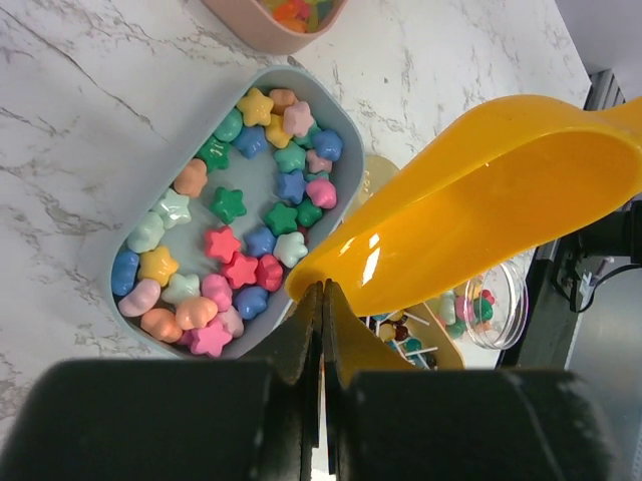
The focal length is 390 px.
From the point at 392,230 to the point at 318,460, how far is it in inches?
3.61

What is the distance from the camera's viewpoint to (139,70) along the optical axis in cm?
23.5

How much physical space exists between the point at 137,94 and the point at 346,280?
17.8 centimetres

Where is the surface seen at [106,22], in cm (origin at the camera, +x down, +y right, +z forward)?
(-12.7, -12.7, 22.5)

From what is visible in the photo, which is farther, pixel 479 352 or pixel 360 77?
pixel 479 352

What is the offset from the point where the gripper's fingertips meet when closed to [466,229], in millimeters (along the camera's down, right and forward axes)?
(-23, 58, 9)

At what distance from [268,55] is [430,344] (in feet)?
0.906

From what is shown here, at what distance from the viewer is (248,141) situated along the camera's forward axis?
256mm

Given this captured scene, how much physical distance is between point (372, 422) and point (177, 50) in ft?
0.898

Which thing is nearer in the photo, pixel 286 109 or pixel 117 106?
pixel 117 106

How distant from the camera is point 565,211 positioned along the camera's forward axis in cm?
14.1

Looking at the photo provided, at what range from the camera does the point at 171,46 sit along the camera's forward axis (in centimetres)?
24.5

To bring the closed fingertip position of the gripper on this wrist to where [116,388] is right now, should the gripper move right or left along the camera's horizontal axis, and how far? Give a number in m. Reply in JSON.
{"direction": "left", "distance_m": 0.016}

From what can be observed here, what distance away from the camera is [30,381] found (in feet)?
0.669

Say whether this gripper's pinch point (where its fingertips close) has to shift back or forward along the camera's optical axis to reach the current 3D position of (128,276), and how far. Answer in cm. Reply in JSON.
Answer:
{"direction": "forward", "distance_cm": 6.2}

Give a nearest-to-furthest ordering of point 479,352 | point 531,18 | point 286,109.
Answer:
1. point 286,109
2. point 479,352
3. point 531,18

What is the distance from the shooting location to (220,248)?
243 mm

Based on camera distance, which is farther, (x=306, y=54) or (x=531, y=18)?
(x=531, y=18)

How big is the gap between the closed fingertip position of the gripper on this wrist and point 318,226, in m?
0.134

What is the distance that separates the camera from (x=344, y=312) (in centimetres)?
11.0

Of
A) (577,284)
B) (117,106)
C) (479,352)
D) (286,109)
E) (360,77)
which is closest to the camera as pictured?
(117,106)

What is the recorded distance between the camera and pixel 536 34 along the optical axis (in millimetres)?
513

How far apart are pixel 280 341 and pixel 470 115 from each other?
8.9 centimetres

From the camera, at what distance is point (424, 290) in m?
0.160

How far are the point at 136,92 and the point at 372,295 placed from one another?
18.8 centimetres

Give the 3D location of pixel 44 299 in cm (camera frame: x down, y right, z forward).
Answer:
(3.1, -15.0, 20.7)

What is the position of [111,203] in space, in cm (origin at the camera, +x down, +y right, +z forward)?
(-2.2, -12.4, 22.6)
